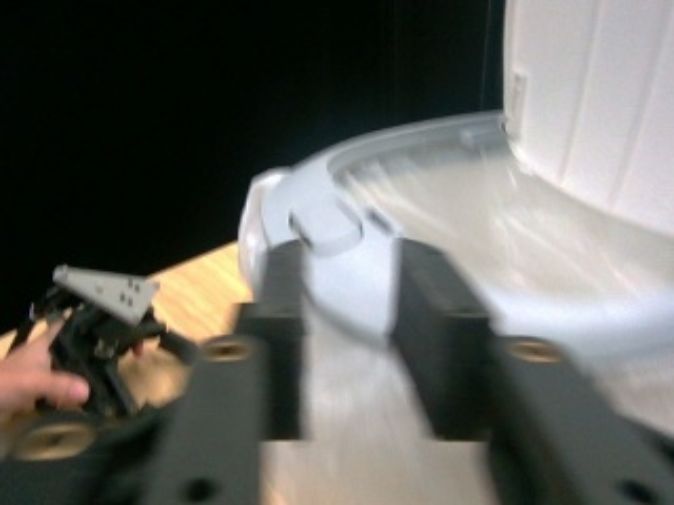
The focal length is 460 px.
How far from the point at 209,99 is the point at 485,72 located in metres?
0.82

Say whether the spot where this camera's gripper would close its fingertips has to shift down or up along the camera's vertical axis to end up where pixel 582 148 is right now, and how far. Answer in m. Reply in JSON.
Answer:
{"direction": "up", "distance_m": 0.059}

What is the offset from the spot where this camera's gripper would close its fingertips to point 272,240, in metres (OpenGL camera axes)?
(-0.027, 0.011, -0.062)

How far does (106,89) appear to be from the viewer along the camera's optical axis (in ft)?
3.56

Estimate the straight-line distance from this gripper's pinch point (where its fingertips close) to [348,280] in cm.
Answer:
2.2

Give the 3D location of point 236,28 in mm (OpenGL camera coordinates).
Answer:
(-271, 605, -1216)

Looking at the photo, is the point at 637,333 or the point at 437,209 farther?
the point at 437,209

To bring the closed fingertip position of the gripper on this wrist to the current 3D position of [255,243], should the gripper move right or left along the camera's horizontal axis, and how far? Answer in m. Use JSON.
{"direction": "left", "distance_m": 0.038}

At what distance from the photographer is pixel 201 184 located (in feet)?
4.32

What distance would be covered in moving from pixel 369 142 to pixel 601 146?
0.373 ft

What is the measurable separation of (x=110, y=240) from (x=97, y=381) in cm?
97.1

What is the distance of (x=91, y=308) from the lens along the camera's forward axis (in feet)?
1.17

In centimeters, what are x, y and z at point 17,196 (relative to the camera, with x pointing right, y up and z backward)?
(-76.9, 13.5, -105.4)

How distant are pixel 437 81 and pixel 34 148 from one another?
116.1 cm

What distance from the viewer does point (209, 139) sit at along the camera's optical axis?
1280mm

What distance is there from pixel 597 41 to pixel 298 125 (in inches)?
50.15

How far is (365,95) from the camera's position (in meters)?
1.52

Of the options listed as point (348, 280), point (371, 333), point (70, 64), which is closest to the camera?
point (371, 333)

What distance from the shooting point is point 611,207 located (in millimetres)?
226

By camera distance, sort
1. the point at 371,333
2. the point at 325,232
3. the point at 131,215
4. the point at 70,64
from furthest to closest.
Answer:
the point at 131,215 > the point at 70,64 > the point at 325,232 > the point at 371,333

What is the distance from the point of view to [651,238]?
0.21m

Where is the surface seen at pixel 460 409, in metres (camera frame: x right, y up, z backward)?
(0.021, -0.027, -0.080)

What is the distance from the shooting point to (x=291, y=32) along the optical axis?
1.30 meters

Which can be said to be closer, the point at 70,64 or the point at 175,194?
the point at 70,64

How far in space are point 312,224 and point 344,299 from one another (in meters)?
0.05

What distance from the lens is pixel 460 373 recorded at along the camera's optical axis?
0.254ft
